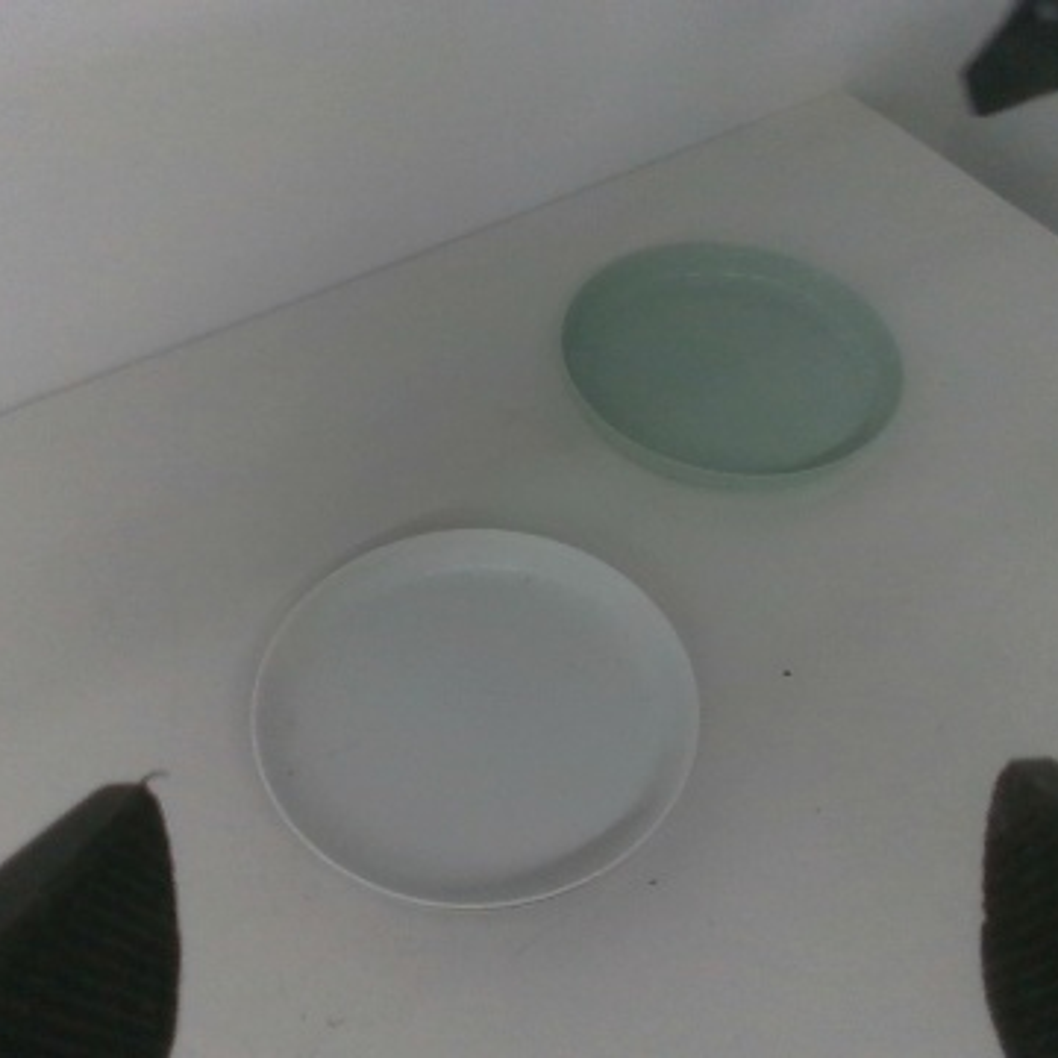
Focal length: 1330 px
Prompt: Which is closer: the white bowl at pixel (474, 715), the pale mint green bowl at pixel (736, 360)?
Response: the white bowl

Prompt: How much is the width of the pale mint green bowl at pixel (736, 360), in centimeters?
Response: 18.1cm

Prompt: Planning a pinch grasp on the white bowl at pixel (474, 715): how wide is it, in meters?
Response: 0.189m

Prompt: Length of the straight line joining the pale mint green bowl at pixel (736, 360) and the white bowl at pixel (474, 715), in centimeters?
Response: 26.1cm

